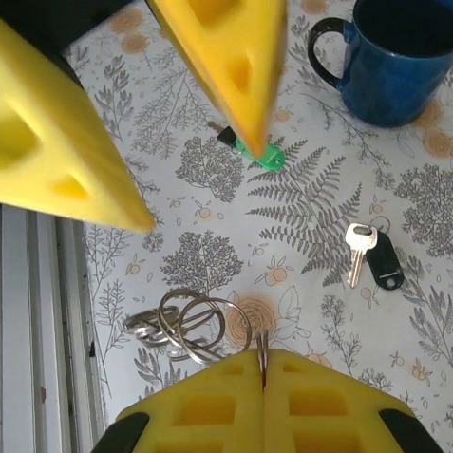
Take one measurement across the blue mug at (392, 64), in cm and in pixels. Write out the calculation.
True span ~ 11.0 cm
Endpoints: (311, 64), (452, 64)
Span in pixels = 452 - 311 = 141 px
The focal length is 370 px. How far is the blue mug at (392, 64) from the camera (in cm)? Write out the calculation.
Distance from the camera = focal length * true span / span in pixels = 370 * 11.0 / 141 = 28.9 cm
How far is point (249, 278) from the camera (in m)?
0.288
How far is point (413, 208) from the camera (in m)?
0.308
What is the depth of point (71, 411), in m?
0.255
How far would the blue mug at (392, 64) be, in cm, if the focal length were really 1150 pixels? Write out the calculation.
Distance from the camera = focal length * true span / span in pixels = 1150 * 11.0 / 141 = 89.7 cm
